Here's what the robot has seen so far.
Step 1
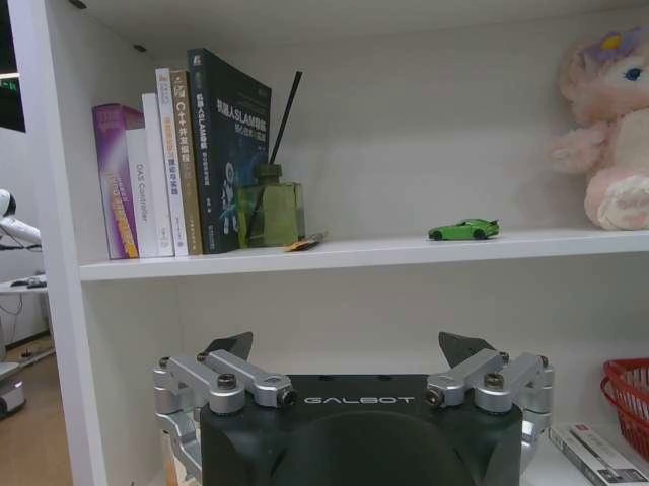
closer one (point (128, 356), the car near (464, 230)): the car near (464, 230)
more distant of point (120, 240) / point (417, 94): point (417, 94)
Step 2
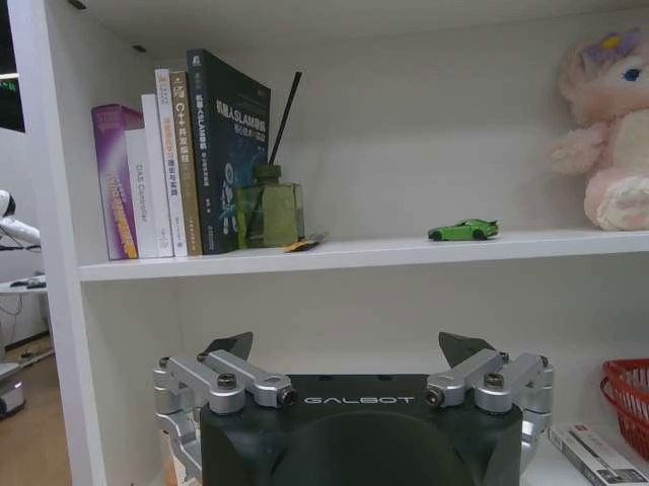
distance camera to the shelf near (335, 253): 0.447m
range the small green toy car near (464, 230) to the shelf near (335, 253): 0.157m
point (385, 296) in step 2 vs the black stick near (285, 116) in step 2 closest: the black stick near (285, 116) in step 2
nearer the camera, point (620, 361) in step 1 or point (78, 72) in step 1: point (78, 72) in step 1
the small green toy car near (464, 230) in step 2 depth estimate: 0.469m
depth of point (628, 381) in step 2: 0.653m
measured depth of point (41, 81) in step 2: 0.460m
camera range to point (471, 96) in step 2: 0.640m
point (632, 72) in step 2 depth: 0.526m
